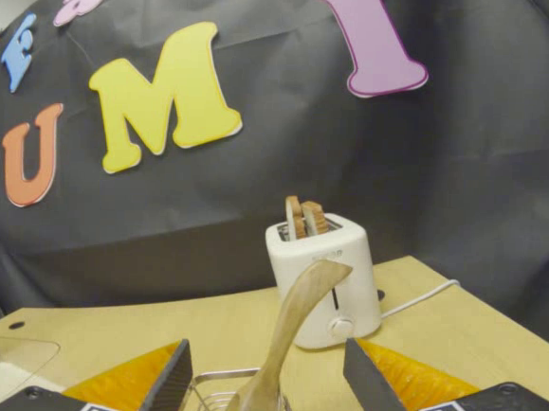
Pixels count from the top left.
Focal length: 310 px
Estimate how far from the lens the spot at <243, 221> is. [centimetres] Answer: 60.5 centimetres.
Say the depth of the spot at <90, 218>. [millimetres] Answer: 667 millimetres.
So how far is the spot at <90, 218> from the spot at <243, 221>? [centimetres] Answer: 39.2 centimetres.
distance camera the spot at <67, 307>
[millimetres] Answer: 737 millimetres.
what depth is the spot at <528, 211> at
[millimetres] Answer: 473 millimetres.
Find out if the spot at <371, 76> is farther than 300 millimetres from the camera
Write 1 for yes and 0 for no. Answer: 1
